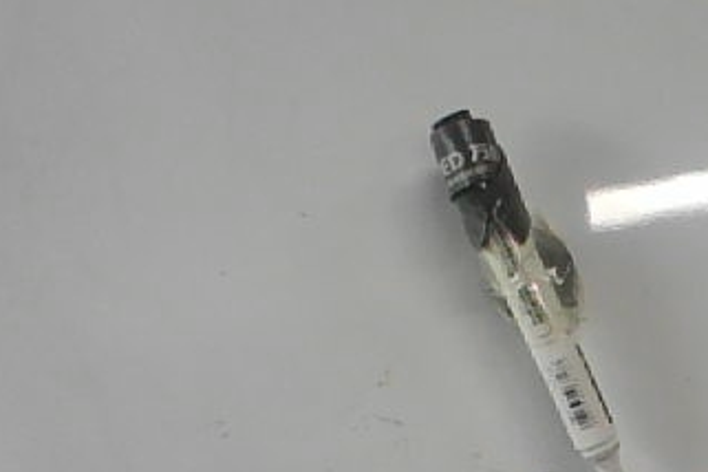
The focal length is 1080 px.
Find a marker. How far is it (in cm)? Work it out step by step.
Pixel: (530, 274)
Endpoints: (452, 115), (619, 450)
Size in pixels = √((619 − 452)² + (450 − 115)²) = 374 px
Actual size ≈ 11.6 cm
Distance = focal length × actual size ÷ size in pixels = 1080 × 11.6 ÷ 374 = 33.5 cm
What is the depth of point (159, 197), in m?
0.36
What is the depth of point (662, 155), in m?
0.35
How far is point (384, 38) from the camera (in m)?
0.35
